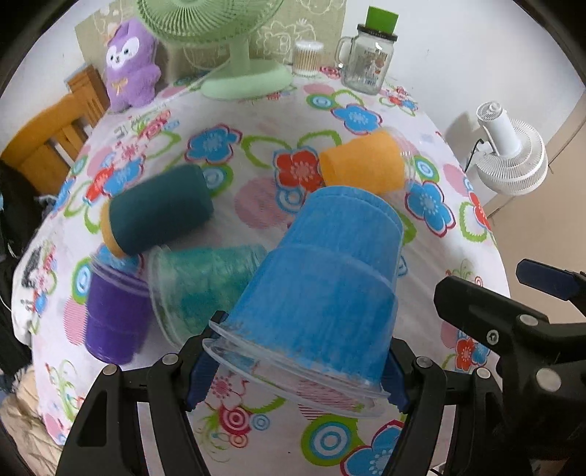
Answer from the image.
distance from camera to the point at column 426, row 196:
248mm
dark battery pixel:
no dark battery in this image
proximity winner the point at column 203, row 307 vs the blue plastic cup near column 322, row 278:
the blue plastic cup near column 322, row 278
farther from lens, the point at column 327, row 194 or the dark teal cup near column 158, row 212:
the dark teal cup near column 158, row 212
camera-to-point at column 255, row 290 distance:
75mm
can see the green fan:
Y
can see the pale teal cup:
Y
